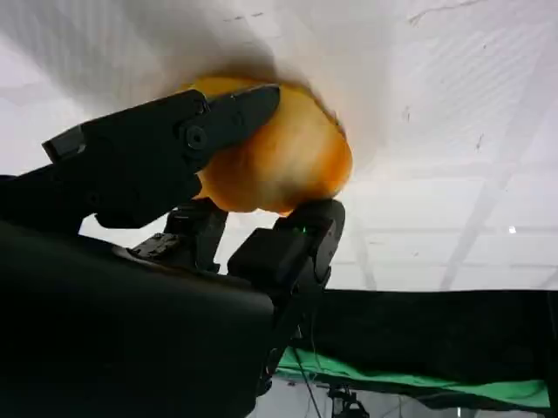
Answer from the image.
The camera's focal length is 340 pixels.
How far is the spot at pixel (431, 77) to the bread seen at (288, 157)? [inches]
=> The distance separating the spot at pixel (431, 77) and the bread seen at (288, 157) is roughly 2.5 inches.
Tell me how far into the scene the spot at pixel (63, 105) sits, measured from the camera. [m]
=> The spot at pixel (63, 105) is at a depth of 0.175 metres.
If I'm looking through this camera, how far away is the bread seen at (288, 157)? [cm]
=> The z-distance from the camera to the bread seen at (288, 157) is 13.4 centimetres.
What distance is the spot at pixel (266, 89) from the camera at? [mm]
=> The range from the camera to the spot at pixel (266, 89) is 111 millimetres.
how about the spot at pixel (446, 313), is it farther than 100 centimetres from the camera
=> No.
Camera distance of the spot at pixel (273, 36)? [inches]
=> The camera is separated from the spot at pixel (273, 36) by 4.8 inches.
